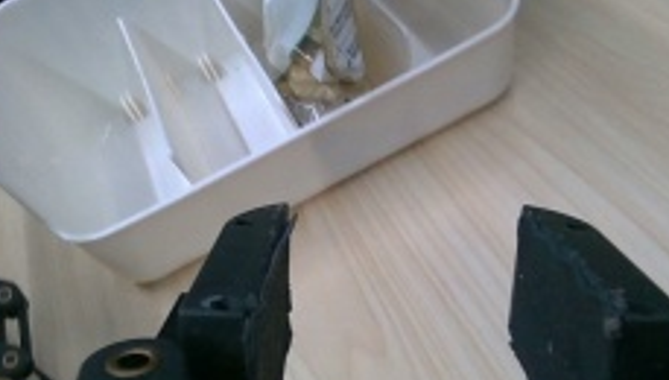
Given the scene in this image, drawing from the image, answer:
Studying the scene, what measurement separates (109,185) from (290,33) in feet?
0.459

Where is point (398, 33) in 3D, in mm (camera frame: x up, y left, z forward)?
(67, -28, 276)

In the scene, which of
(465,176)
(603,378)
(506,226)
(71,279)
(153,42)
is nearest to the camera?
(603,378)

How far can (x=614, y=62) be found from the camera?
31.1 cm

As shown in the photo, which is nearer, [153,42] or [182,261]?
[182,261]

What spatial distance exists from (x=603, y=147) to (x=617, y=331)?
23.0 cm

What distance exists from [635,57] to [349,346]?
198 mm

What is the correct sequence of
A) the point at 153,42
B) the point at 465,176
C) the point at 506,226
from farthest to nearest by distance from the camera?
1. the point at 153,42
2. the point at 465,176
3. the point at 506,226

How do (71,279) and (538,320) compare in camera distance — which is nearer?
(538,320)

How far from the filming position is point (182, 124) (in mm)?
345

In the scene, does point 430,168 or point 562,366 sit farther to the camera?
point 430,168

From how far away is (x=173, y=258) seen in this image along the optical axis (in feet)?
0.942

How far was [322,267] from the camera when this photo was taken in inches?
11.02

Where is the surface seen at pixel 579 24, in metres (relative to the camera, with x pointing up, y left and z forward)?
(0.087, -0.129, 0.335)

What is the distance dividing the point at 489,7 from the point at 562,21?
5.6 cm

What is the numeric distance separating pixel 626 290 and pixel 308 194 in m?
0.229

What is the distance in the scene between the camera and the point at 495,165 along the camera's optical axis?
28.9 centimetres

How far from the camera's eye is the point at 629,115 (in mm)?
288

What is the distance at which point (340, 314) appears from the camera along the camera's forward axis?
10.32 inches

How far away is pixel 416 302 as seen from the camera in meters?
0.256

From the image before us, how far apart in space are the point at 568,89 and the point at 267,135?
0.505ft

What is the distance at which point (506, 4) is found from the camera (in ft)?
0.941

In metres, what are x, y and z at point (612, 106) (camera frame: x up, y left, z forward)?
(0.039, -0.129, 0.294)
